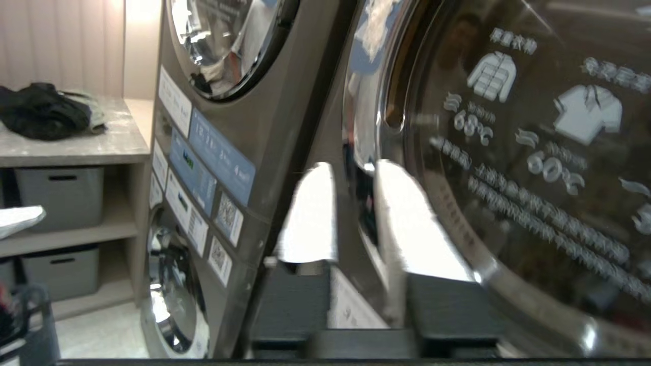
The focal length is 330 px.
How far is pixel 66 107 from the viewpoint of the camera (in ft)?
3.812

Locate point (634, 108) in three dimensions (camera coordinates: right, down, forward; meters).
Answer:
(0.205, -0.051, 0.222)

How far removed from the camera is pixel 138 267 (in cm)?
152.1

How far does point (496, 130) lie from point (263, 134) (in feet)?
1.308

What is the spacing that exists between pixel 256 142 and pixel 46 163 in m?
0.917

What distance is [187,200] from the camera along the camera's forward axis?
0.871 m

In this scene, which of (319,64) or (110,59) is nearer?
(319,64)

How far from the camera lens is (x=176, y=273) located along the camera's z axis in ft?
3.510

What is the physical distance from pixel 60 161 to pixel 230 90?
82.4cm

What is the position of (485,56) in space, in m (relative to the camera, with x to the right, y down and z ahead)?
(0.138, -0.112, 0.290)

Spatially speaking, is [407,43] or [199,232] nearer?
[407,43]

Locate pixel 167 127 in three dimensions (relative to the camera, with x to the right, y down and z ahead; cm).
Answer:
(-46.6, -16.6, 96.2)

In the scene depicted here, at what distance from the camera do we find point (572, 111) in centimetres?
24.7

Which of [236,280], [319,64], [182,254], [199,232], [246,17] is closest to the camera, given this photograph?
[319,64]

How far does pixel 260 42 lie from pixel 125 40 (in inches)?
49.62

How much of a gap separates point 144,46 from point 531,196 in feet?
5.794

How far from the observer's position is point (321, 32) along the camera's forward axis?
0.525m

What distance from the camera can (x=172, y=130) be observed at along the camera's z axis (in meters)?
0.933

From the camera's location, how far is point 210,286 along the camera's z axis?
843mm

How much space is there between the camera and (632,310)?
0.234 m

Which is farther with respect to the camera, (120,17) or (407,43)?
(120,17)

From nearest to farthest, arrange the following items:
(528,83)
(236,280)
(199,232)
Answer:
(528,83), (236,280), (199,232)

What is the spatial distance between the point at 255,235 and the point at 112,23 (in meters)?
1.349
